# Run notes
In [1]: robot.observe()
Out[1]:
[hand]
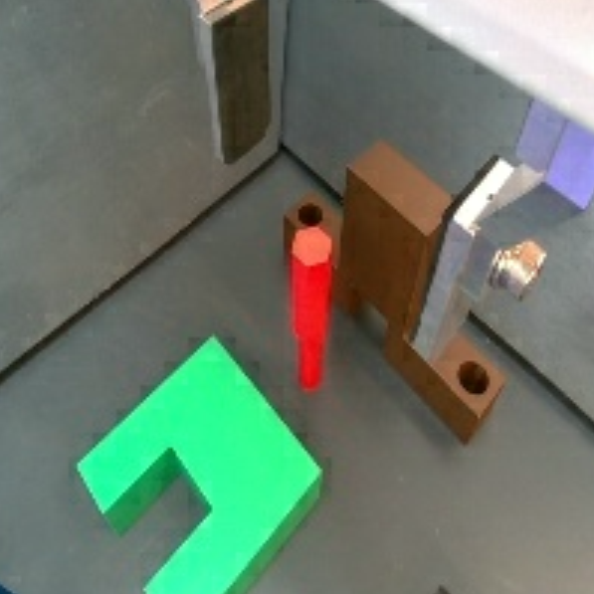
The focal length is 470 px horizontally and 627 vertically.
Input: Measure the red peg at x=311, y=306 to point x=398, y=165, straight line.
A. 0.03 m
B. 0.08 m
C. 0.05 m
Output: B
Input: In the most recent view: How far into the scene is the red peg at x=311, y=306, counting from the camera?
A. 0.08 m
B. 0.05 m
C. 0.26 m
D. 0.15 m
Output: C
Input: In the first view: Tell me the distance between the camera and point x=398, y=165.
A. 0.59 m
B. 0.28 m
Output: B
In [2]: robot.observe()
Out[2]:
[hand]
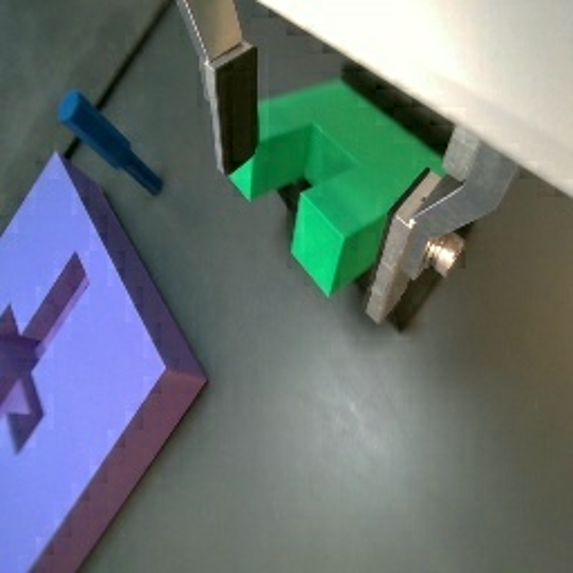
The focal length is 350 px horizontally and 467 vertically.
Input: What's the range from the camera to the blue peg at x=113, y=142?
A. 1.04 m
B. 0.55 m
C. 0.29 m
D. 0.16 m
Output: C
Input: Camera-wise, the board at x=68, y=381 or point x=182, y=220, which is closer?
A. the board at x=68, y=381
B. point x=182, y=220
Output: A
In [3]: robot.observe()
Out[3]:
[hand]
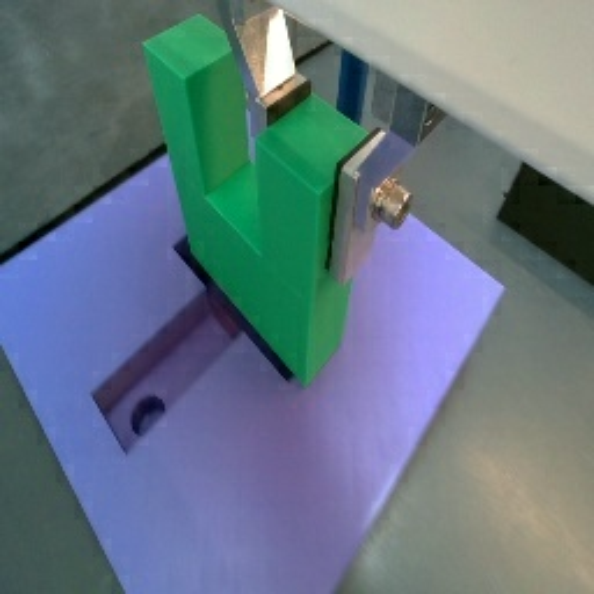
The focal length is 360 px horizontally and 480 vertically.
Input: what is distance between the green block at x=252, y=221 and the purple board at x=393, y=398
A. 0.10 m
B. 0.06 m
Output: A
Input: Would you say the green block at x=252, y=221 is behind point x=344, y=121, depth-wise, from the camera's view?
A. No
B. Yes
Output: B
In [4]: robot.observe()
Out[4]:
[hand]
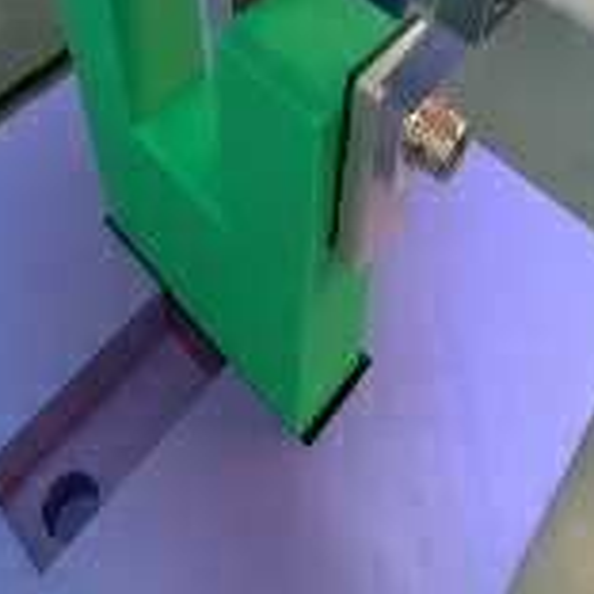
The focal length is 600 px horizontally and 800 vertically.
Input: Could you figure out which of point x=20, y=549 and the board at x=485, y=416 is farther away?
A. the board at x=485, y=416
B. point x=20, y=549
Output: A
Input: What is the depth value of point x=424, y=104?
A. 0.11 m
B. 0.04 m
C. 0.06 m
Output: A
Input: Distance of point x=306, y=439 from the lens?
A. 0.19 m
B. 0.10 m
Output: A
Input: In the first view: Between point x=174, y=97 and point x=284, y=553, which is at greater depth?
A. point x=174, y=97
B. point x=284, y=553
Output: A
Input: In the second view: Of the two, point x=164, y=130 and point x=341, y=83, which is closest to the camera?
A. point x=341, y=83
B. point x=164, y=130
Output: A
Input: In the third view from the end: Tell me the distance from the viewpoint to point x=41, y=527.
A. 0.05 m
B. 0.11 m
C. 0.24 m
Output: C
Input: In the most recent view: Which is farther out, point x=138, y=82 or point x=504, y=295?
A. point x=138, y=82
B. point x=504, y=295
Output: B
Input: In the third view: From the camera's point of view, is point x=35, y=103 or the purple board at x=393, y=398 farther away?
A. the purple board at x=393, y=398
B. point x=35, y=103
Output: B
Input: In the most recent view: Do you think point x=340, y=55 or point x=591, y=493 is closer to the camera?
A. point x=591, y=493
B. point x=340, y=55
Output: B
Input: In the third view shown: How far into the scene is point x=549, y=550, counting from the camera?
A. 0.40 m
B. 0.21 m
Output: B
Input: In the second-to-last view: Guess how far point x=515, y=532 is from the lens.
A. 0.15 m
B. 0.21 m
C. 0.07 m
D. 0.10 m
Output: B
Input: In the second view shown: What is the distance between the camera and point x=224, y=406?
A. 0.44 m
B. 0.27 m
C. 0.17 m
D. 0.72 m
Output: B
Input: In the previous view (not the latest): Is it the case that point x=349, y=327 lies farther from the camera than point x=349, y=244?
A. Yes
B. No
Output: A
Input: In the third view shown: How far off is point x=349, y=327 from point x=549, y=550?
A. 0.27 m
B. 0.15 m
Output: B
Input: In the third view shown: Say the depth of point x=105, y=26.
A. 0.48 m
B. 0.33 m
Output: B
